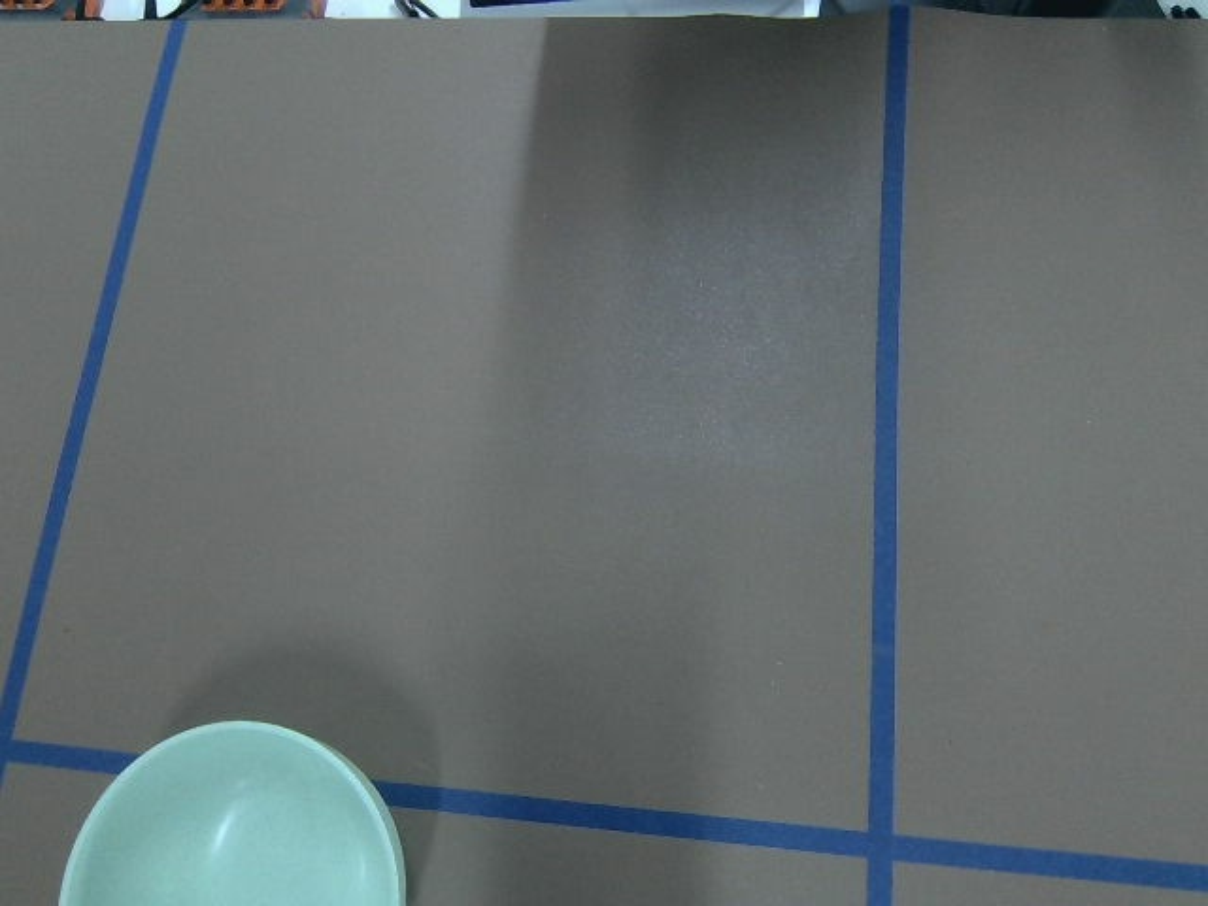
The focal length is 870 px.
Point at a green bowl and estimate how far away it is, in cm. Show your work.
Location: (240, 812)
Edge pixels: (91, 813), (387, 813)
Span in pixels = 387 - 91 = 296 px
Real span ≈ 11.9 cm
Distance = focal length × real span / span in pixels = 870 × 11.9 / 296 = 35.0 cm
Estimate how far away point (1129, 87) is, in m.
0.431
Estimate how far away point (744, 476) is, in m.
0.403
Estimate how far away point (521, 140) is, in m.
0.458
